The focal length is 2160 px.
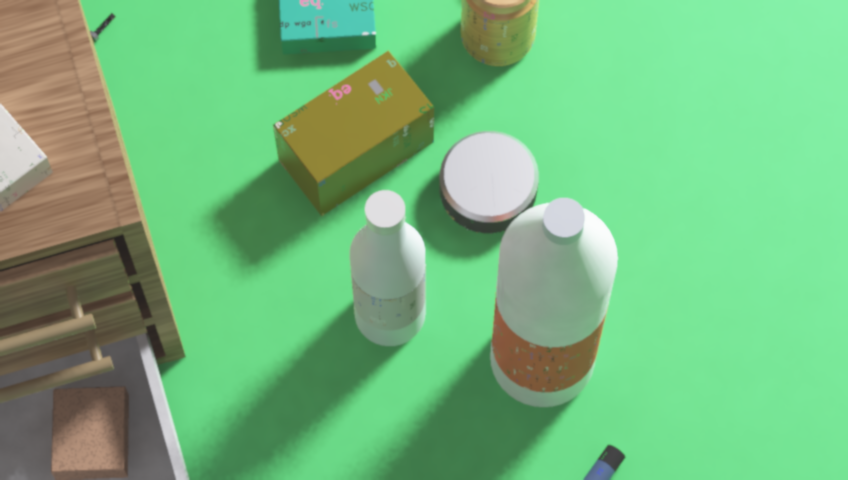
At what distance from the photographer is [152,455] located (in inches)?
69.77

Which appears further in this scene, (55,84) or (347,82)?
(347,82)

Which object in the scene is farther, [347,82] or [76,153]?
[347,82]

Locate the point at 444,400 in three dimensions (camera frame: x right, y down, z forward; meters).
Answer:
(0.017, 0.134, 1.808)

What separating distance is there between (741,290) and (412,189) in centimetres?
29.6

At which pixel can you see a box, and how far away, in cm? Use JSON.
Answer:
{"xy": [90, 433], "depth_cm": 175.3}

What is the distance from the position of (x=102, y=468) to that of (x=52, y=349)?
120 millimetres

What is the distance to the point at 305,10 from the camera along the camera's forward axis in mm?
1912

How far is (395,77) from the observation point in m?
1.837

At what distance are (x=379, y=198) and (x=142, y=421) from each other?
311 mm

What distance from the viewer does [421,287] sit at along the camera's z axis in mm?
1742

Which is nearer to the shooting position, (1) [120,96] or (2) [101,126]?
(2) [101,126]

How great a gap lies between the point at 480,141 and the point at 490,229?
0.076 m

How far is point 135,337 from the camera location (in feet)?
5.938

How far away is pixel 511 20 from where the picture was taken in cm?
183.8

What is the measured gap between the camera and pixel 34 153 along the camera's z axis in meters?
1.528

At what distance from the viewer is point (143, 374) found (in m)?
1.798

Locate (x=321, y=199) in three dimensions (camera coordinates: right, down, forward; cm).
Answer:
(-8.7, -3.4, 183.7)
